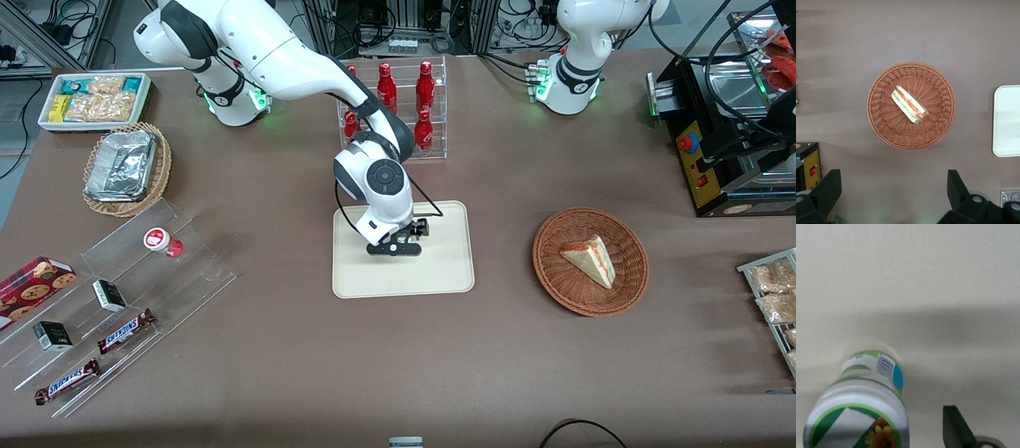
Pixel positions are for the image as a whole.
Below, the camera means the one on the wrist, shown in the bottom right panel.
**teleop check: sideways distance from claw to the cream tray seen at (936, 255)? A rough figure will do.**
49 mm right

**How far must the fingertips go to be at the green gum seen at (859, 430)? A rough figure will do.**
25 mm

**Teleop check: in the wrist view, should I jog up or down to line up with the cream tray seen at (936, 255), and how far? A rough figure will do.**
94 mm up

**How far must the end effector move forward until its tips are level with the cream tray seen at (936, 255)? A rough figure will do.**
56 mm

